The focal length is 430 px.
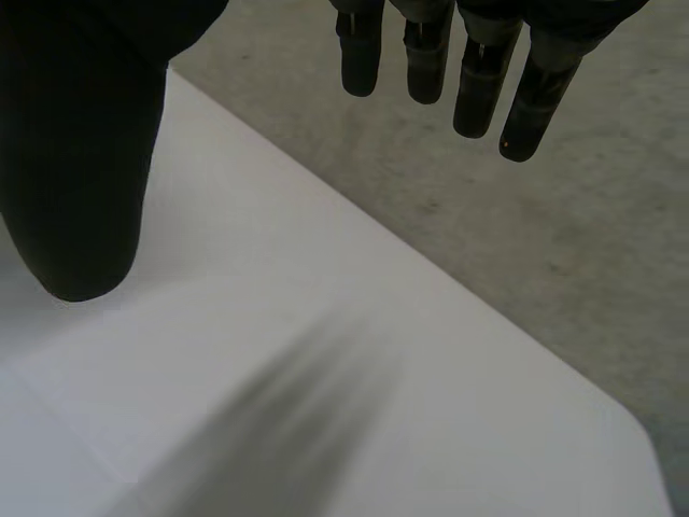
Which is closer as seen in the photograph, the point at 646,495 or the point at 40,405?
the point at 40,405

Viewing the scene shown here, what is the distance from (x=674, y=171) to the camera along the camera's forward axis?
20.53 inches

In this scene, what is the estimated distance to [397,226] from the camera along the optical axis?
704mm

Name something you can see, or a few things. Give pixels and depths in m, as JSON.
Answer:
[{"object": "bench", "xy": [324, 409], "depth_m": 0.343}]

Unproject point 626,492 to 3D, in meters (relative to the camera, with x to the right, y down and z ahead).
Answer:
(0.310, 0.258, 0.456)

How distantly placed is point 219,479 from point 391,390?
0.602 feet

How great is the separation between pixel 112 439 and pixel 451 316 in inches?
17.04

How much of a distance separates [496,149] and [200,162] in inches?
16.37

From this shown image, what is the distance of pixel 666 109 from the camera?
1.668ft

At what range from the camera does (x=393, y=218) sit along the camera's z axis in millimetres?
704

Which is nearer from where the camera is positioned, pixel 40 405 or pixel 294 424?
pixel 40 405

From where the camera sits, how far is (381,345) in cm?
44.7

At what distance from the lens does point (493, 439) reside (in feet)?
1.360

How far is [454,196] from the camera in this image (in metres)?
0.650

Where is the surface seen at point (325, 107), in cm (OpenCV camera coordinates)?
(-2.5, -24.6, 70.5)

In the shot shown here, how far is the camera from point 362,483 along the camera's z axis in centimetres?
30.8

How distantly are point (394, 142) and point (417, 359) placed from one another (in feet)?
1.181

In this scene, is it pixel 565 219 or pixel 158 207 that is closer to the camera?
pixel 158 207
